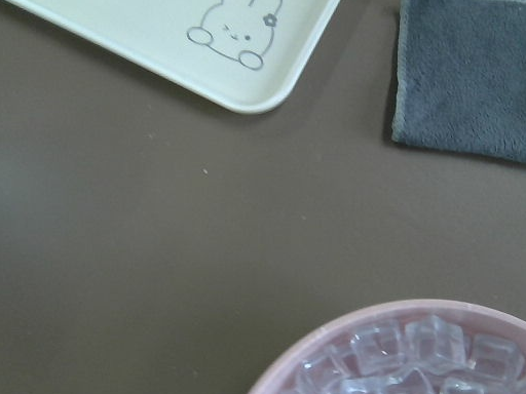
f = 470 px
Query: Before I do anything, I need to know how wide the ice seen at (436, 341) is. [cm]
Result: 2.8 cm
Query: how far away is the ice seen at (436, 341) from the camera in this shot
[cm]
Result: 23.2 cm
